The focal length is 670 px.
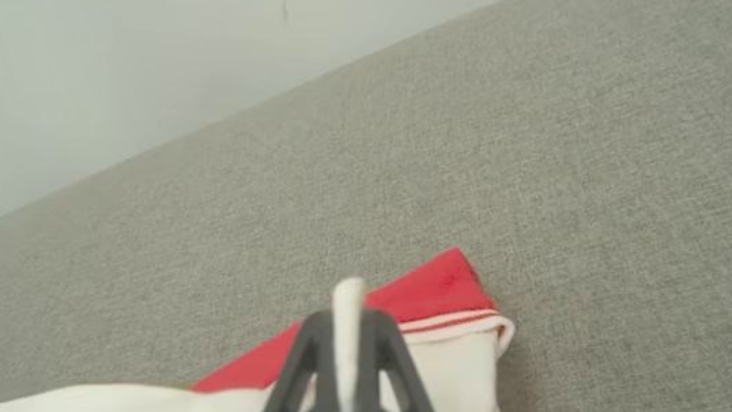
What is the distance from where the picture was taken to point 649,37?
26.3 cm

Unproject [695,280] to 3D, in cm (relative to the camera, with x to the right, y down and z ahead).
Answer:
(8.7, 2.0, 17.4)

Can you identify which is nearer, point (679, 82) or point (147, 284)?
point (679, 82)

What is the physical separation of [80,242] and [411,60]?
0.192 meters

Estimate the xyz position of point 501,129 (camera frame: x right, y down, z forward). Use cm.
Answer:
(5.2, -2.9, 25.7)

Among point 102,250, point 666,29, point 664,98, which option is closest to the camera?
point 664,98

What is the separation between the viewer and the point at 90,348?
265mm

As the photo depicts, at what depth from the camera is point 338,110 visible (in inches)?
12.94

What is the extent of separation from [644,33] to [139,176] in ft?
0.880

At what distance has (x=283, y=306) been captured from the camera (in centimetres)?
23.3

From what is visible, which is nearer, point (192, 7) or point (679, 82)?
point (679, 82)

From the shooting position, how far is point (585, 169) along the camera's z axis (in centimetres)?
22.1

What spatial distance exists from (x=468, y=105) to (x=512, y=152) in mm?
45

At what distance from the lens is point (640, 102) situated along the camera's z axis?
234mm

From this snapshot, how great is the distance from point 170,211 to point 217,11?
0.834ft

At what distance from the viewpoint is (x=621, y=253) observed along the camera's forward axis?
19.0cm

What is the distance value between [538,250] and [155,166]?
0.823ft

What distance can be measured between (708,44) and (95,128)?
50.5cm

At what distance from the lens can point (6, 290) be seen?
0.338 m

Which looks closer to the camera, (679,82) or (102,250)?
(679,82)

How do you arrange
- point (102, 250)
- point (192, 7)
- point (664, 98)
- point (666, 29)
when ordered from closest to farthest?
point (664, 98) → point (666, 29) → point (102, 250) → point (192, 7)

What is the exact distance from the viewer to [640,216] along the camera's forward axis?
19.7cm

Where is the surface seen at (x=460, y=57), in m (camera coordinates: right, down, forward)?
(0.044, -0.069, 0.316)
